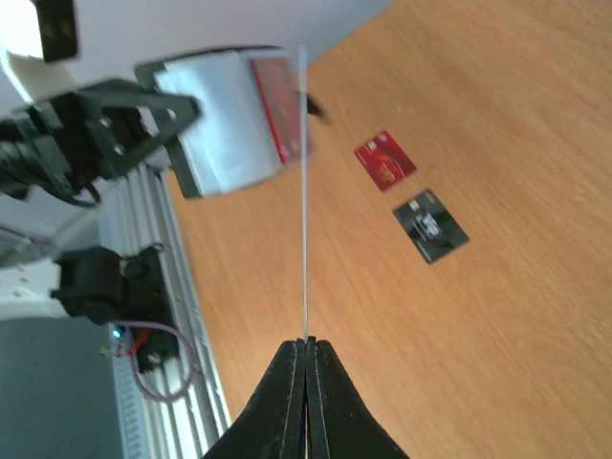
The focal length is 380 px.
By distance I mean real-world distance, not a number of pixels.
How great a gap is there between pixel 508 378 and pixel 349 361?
15.8 centimetres

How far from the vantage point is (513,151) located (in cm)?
43.2

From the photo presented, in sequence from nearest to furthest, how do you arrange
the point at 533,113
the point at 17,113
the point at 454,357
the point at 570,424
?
the point at 17,113, the point at 570,424, the point at 454,357, the point at 533,113

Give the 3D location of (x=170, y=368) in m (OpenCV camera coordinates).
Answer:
(-0.187, 0.200, 0.527)

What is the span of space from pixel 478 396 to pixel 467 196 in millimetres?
214

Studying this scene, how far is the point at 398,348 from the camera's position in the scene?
1.324 feet

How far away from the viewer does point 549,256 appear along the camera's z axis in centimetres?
37.3

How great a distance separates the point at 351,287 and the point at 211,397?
23.2 centimetres

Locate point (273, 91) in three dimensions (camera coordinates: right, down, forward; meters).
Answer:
(-0.023, -0.104, 0.289)

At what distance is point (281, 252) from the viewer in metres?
0.520

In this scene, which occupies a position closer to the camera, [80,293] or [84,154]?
[84,154]

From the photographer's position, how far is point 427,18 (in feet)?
1.867

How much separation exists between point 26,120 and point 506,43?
54.1cm

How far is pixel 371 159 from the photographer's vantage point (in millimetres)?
514

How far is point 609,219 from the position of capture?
1.190ft

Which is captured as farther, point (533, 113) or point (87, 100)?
point (533, 113)

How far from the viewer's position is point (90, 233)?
2.422 feet

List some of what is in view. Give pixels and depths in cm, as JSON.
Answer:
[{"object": "dark red card", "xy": [384, 160], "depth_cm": 50.4}]
